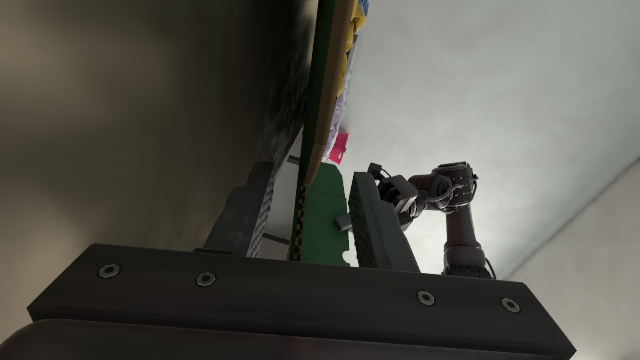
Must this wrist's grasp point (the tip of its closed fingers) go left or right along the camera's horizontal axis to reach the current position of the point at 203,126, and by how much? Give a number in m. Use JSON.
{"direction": "left", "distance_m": 0.065}

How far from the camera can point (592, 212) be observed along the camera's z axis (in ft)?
7.164

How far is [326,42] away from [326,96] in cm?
1.0

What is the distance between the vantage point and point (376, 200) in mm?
134

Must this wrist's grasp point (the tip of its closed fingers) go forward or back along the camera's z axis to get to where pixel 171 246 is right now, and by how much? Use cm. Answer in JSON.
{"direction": "forward", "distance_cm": 2.4}

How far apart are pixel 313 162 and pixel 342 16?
0.038 meters

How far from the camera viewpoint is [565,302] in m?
2.177

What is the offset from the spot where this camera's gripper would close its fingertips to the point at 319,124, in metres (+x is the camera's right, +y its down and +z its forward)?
(0.004, -0.013, -0.101)

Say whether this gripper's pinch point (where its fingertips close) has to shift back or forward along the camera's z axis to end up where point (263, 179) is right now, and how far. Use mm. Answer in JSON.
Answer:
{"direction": "back", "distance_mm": 24}

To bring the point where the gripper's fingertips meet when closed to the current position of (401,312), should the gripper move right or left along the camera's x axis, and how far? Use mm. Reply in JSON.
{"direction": "right", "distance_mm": 22}

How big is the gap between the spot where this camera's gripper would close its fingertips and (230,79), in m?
0.092

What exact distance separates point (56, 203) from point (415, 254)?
3.127 metres

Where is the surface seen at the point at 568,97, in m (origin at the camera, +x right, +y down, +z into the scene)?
(1.508, -0.501, 1.849)

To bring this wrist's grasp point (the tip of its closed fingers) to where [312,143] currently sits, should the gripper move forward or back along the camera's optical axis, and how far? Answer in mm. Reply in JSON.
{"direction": "back", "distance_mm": 93}

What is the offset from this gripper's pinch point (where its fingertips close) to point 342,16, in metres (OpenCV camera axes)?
(0.008, -0.027, -0.116)

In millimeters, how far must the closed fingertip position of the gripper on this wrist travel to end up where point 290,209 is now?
2828

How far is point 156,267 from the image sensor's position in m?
0.069

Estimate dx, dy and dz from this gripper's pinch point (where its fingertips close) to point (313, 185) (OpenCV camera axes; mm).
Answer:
(-7, 8, 340)

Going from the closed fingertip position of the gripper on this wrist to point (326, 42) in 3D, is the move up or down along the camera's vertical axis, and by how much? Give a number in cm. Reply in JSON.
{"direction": "up", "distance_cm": 2.8}

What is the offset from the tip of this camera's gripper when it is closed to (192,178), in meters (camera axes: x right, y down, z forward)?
(-0.074, -0.002, 0.023)
